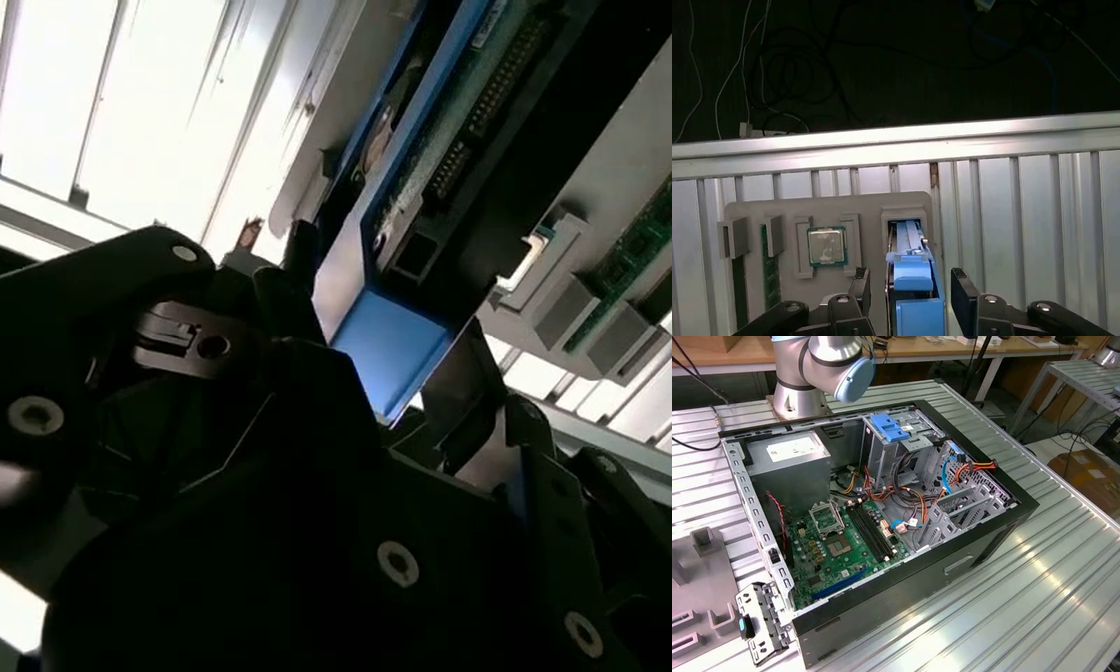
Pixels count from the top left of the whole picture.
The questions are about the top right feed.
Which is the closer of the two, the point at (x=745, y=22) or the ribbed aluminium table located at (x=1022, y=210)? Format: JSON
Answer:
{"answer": "ribbed aluminium table located at (x=1022, y=210)"}
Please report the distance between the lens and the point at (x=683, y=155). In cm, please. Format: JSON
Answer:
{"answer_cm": 28.1}
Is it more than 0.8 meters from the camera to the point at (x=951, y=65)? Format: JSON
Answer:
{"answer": true}
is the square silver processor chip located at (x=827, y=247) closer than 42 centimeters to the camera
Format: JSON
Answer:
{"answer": true}
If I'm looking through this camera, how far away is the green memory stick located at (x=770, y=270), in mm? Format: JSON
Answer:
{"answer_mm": 258}
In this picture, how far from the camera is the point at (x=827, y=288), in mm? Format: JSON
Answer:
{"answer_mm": 274}
